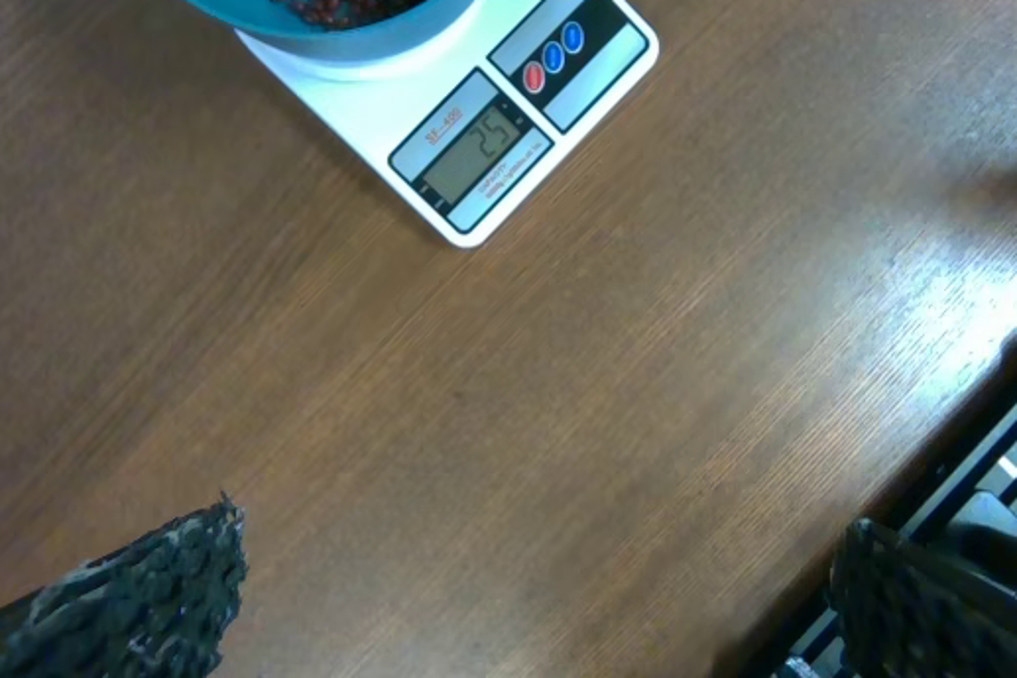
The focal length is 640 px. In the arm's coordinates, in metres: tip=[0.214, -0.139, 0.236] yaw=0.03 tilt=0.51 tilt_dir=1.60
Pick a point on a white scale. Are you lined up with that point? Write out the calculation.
White scale: at (463, 124)
Going straight down, the gripper lands at: (548, 413)
Offset right in the image ≈ -0.046 m
Offset up in the image ≈ 0.147 m
Image right, in the arm's axes = (cos(yaw), sin(yaw)) = (cos(0.03), sin(0.03)) = (1.000, 0.030)
Image up, in the arm's axes = (-sin(yaw), cos(yaw)) = (-0.030, 1.000)
Move = offset right * image right + offset up * image up = -0.046 * (1.000, 0.030) + 0.147 * (-0.030, 1.000) = (-0.050, 0.146) m
Target = tip + move = (0.214, -0.139) + (-0.050, 0.146) = (0.164, 0.007) m
Distance to move = sqrt((-0.050)^2 + 0.146^2) = 0.154 m
Lined up (within 0.02 m)? 0.154 >= 0.02, so no
